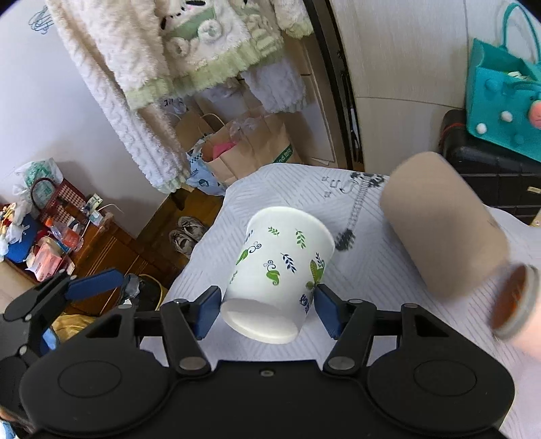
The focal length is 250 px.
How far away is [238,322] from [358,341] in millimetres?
80

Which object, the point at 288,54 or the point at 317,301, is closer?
the point at 317,301

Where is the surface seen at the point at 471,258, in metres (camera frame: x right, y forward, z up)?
(0.129, 0.119, -0.016)

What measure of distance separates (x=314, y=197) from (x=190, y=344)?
22.6 cm

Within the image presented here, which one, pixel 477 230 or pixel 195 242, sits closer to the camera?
pixel 477 230

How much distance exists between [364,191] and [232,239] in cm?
15.1

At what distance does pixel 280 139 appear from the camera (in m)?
0.87

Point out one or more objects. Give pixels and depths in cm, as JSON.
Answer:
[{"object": "white leaf-print cup", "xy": [281, 263], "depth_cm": 13.1}]

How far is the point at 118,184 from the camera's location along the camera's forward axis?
3.666 feet

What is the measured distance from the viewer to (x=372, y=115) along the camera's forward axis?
68.7 centimetres

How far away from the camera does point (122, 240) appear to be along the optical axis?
0.87 metres

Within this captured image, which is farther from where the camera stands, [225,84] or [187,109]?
[187,109]

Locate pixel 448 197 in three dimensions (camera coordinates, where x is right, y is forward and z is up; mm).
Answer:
(125, 139, 25)

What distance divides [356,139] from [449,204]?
40.71 inches

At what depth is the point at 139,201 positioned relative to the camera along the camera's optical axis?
4.118ft

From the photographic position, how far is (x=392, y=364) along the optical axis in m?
0.05

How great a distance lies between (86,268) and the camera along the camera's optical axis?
0.75m

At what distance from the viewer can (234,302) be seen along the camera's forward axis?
12.5cm
